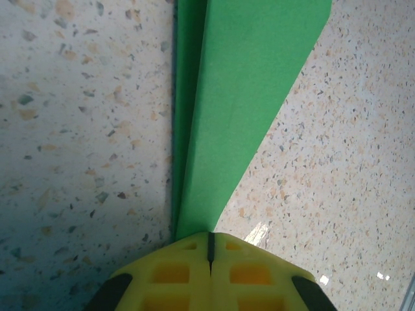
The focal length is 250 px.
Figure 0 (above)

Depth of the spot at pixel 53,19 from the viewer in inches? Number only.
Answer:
2.5
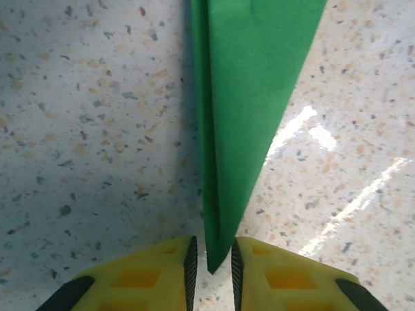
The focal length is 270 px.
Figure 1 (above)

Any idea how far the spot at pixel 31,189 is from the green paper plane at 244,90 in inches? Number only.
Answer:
2.9
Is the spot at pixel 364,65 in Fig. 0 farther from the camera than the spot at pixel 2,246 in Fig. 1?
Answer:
Yes
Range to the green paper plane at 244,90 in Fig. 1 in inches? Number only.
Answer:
3.2
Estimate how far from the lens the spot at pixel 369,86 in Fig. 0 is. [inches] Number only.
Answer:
6.5
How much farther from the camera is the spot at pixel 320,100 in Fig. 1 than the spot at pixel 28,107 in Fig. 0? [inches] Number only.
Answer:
1.3
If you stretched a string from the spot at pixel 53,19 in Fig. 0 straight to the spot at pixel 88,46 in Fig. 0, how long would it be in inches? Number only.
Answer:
0.4
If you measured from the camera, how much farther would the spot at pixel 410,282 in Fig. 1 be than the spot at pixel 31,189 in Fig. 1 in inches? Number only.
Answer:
1.7
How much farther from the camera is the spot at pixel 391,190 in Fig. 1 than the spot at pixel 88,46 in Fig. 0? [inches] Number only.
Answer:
1.7
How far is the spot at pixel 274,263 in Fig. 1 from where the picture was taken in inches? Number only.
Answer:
2.8
